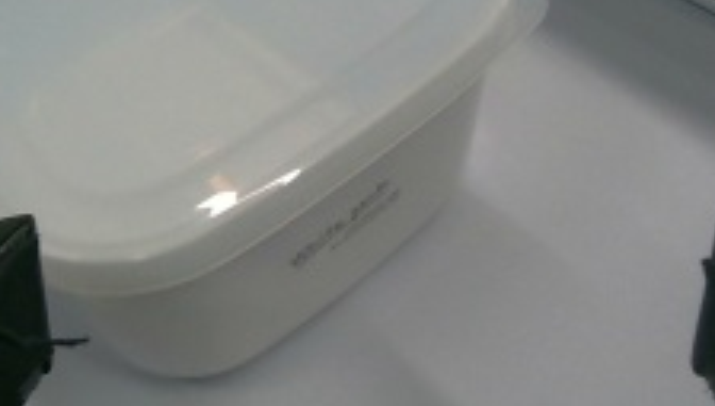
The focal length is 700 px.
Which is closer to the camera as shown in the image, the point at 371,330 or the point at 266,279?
the point at 266,279

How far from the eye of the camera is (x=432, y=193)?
0.18m

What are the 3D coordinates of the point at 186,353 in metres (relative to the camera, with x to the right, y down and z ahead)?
(-0.037, 0.033, 0.148)

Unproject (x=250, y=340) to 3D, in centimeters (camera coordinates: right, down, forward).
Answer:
(-2.4, 3.1, 15.6)

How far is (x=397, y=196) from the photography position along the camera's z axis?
163mm

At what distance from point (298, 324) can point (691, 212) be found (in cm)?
10.5

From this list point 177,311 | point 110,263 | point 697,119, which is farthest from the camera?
point 697,119

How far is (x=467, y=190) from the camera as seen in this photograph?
19.1 centimetres

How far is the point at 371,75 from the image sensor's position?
4.99 inches

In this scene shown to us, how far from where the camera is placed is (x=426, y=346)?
0.546 ft

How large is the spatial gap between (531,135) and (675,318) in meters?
0.06

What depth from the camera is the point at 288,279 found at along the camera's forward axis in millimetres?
149

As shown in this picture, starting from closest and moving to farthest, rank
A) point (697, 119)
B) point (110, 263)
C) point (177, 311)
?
point (110, 263)
point (177, 311)
point (697, 119)

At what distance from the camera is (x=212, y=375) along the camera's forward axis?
16.3 cm

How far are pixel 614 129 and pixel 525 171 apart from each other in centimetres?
3.0

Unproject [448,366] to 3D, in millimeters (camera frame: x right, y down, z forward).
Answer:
(21, 38, 164)

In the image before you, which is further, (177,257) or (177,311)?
(177,311)

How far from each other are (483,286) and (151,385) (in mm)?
84

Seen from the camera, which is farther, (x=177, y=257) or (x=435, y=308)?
(x=435, y=308)

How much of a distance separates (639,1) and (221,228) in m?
0.18

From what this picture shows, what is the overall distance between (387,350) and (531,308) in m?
0.04

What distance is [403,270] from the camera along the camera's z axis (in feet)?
0.58

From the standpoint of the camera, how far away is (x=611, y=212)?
18.6 centimetres
